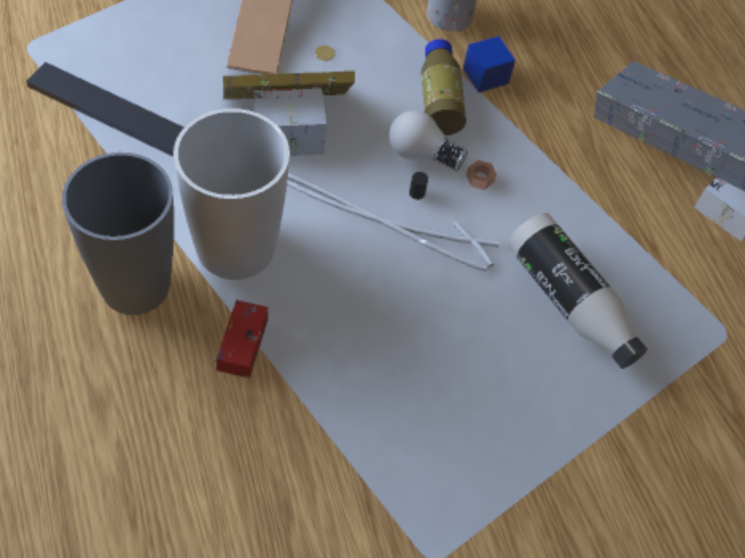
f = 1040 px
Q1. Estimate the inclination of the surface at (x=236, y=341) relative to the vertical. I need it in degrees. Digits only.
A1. 90

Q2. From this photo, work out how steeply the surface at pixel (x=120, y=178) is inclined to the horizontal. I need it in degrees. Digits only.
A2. 87

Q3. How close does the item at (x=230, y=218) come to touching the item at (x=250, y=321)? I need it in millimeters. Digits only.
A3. 32

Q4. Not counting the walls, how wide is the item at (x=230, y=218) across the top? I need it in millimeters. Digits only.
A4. 91

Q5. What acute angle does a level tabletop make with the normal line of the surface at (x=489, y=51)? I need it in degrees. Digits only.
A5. 90

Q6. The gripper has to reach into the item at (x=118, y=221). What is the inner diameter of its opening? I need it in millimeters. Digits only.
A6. 83

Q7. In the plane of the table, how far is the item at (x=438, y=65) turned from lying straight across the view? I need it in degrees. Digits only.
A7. 88

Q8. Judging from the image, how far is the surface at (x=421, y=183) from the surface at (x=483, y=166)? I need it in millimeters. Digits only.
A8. 78

